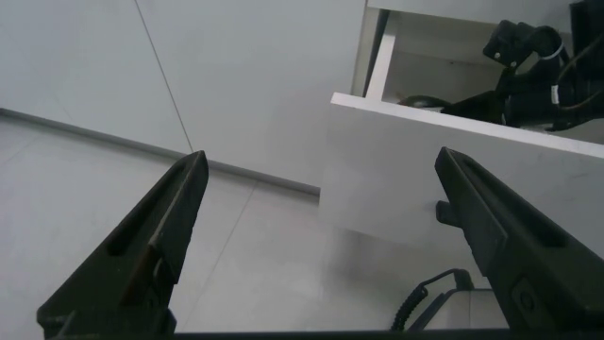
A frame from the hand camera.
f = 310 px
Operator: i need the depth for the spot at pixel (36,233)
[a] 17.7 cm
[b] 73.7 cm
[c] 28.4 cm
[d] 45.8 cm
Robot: b
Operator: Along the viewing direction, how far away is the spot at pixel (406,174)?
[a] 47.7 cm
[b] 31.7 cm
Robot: b
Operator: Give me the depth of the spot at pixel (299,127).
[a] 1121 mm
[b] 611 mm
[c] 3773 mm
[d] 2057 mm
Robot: b
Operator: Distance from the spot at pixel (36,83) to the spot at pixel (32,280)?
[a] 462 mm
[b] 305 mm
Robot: a
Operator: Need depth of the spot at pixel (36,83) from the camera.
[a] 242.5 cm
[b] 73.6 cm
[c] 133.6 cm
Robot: b
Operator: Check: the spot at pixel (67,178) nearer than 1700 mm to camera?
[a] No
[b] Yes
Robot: b
